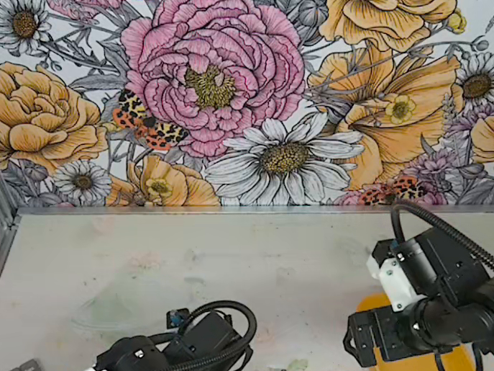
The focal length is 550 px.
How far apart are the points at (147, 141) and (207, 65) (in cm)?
21.6
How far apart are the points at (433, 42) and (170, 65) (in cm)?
48.1
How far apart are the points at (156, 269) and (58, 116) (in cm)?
36.6
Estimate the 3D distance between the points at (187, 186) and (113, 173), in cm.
16.5
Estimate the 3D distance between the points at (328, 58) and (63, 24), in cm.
47.8
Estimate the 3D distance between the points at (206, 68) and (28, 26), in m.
0.32
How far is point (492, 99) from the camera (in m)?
1.08
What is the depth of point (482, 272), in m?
0.56
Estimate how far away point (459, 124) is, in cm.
112.3
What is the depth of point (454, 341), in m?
0.58
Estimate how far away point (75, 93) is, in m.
1.06
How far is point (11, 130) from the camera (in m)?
1.13
